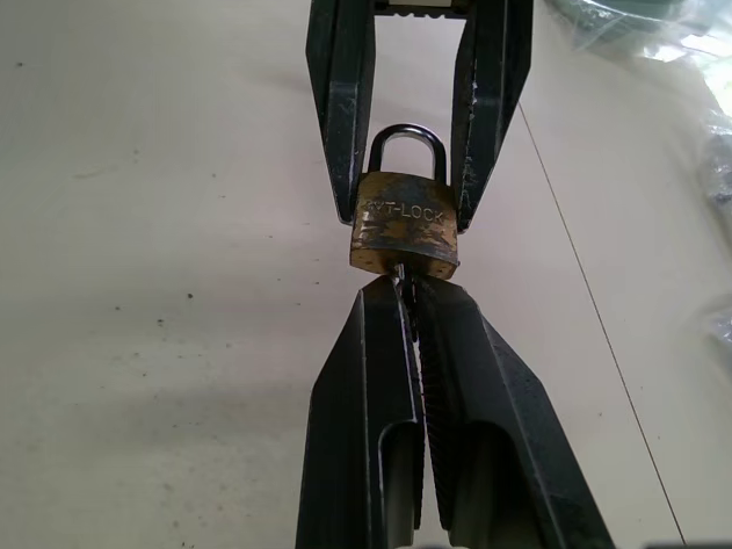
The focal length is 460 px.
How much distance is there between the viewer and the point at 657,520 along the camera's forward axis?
20.1 centimetres

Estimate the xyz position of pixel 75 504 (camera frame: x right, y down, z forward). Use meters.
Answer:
(-0.076, 0.060, 0.117)

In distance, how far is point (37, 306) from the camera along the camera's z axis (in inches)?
5.31

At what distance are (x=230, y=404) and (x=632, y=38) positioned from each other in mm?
468

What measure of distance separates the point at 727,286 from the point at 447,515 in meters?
0.362

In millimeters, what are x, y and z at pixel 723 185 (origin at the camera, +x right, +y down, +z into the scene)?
(284, -71, 363)

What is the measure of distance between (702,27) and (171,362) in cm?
52.7

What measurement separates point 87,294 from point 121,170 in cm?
5.1

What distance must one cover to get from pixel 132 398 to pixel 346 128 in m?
0.101

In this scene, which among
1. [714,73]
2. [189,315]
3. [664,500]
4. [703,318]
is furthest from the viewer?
[714,73]

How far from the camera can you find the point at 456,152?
0.358ft

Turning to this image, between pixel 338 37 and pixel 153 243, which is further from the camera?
pixel 153 243

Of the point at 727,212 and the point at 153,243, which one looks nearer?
the point at 153,243

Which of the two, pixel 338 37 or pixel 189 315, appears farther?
pixel 189 315

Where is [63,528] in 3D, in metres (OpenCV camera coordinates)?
(-0.077, 0.065, 0.114)

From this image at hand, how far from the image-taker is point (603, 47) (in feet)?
1.347

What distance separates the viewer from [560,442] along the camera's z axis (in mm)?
61

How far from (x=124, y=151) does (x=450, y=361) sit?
15.9 cm

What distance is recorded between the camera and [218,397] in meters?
0.146

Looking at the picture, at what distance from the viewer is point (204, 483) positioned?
5.22 inches

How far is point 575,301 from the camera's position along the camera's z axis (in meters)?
0.248

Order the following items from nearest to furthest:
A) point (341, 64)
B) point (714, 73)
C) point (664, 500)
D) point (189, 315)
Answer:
point (341, 64) → point (189, 315) → point (664, 500) → point (714, 73)

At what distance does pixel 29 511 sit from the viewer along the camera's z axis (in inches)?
4.43
